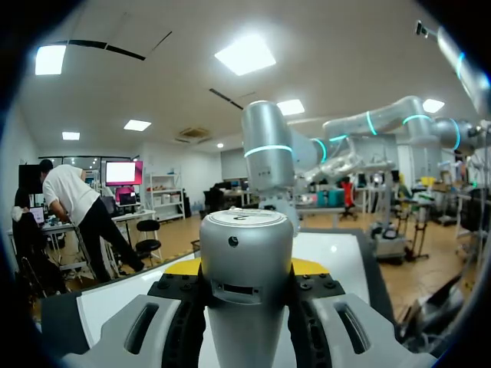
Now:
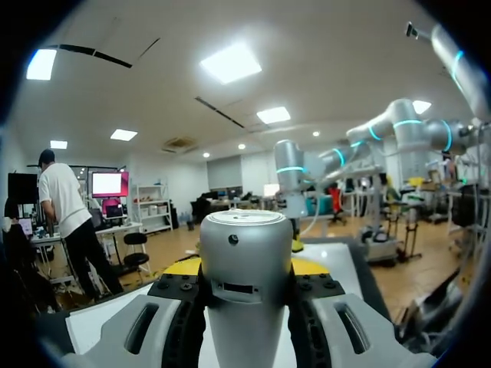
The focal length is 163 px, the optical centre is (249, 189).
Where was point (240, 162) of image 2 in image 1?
hidden
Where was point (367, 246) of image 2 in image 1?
[376, 242]
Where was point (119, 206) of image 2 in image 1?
[132, 194]
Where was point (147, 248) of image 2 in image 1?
[159, 235]
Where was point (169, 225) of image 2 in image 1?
[182, 214]
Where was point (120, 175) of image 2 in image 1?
[133, 164]
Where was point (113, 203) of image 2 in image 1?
[127, 191]
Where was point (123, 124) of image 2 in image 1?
[136, 115]
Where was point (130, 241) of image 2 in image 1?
[142, 228]
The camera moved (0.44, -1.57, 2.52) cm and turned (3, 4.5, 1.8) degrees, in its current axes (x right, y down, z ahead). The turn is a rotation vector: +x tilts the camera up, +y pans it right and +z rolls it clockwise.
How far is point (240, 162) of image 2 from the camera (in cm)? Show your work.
In image 1: hidden, so can't triangulate
Depth ≈ 565.5 cm
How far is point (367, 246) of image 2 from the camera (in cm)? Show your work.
In image 1: (376, 242)
Lens distortion: too large to triangulate
Depth ≈ 154.6 cm
